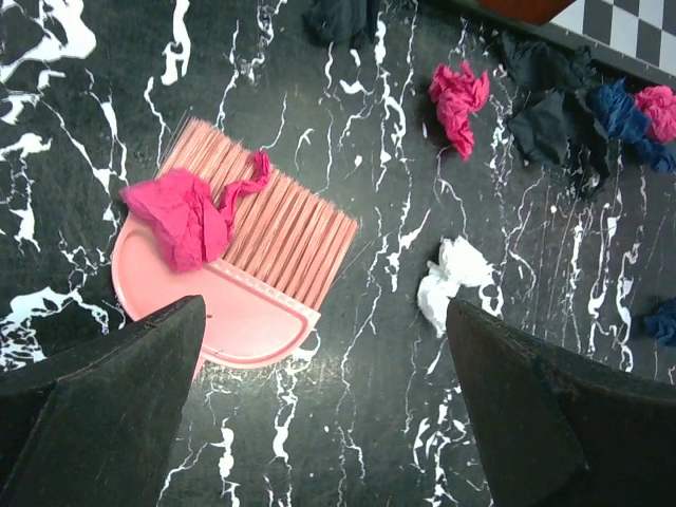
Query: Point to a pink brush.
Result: (x=280, y=249)
